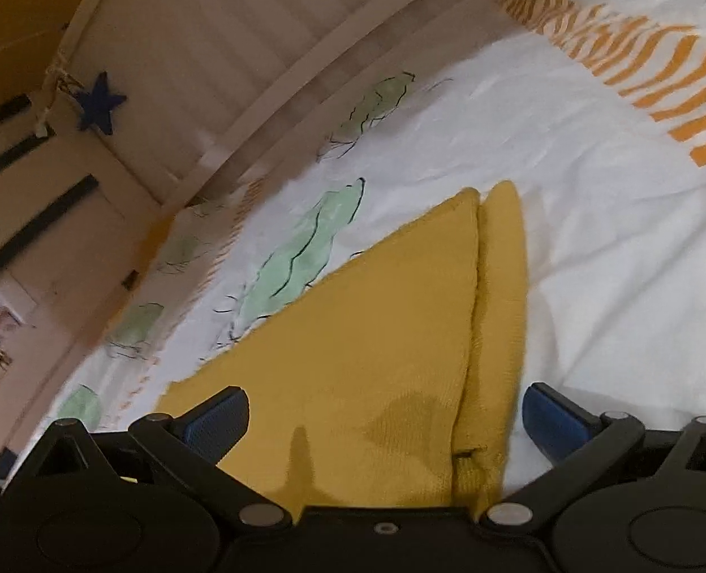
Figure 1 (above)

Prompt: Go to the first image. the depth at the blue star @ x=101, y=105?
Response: 48.8 inches

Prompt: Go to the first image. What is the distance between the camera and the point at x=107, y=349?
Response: 34.4 inches

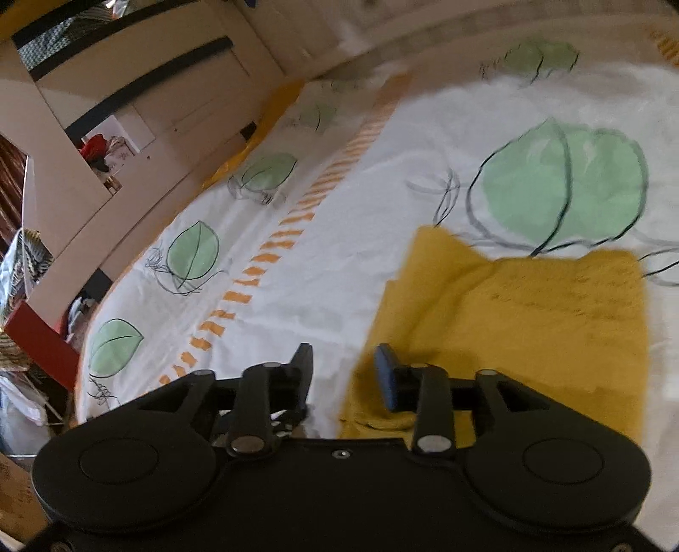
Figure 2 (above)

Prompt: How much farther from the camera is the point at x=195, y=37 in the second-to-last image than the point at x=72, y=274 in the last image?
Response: 18.1 inches

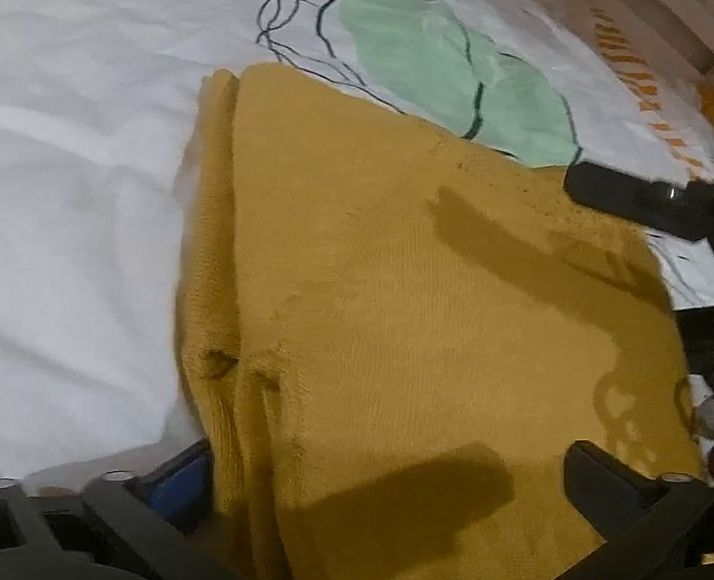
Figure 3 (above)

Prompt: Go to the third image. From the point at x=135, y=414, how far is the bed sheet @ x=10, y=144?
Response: 4.3 inches

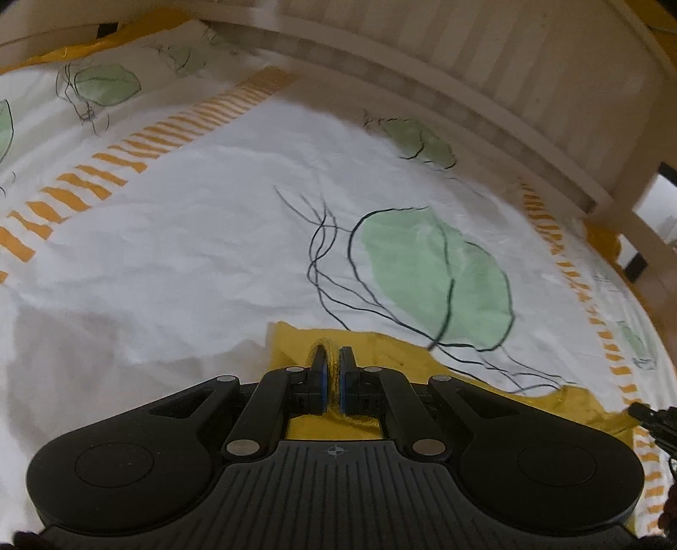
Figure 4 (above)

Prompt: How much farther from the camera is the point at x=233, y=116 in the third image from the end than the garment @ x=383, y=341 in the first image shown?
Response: 31.7 inches

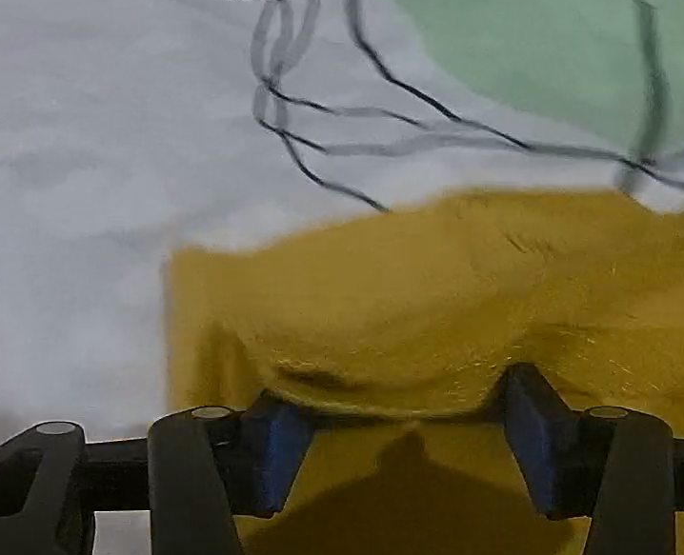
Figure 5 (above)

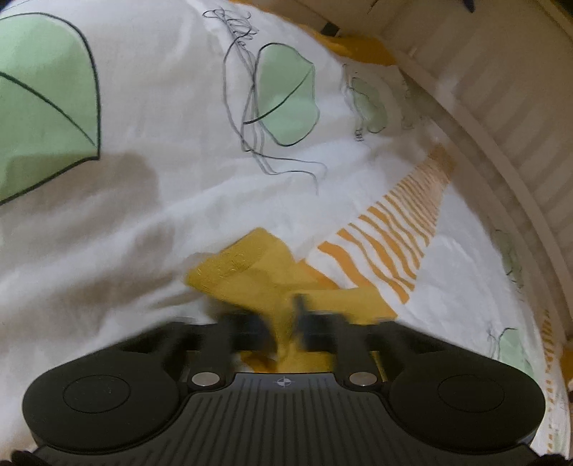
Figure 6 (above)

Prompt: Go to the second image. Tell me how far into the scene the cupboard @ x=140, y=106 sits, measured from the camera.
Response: 29.1 inches

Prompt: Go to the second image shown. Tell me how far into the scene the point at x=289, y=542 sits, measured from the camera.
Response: 1.3 inches

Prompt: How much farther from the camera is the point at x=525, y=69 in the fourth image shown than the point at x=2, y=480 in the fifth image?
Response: 25.7 inches

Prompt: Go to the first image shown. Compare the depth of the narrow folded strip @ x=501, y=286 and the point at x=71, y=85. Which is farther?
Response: the point at x=71, y=85

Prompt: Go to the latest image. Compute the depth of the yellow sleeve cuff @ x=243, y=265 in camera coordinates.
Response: 5.7 inches

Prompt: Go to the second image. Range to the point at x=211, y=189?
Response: 28.6 inches

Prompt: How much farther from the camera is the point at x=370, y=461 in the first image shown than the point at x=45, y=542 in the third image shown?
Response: 3.0 inches

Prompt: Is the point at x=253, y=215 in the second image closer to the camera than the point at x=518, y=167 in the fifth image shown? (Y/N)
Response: N

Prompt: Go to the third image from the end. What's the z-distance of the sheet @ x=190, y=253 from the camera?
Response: 9.9 inches

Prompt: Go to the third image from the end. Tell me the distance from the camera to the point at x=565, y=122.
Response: 32.0 inches

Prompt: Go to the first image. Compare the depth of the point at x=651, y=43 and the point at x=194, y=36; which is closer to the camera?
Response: the point at x=651, y=43

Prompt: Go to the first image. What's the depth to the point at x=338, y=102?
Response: 42.2 inches

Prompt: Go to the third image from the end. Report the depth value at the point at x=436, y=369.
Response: 9.8 inches

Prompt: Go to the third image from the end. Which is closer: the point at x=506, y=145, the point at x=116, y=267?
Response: the point at x=116, y=267

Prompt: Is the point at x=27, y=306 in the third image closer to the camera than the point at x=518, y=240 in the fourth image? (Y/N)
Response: Y

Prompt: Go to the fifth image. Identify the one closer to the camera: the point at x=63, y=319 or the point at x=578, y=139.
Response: the point at x=63, y=319

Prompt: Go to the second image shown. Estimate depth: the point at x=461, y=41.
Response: 29.1 inches

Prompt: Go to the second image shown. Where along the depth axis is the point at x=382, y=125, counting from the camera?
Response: 26.6 inches

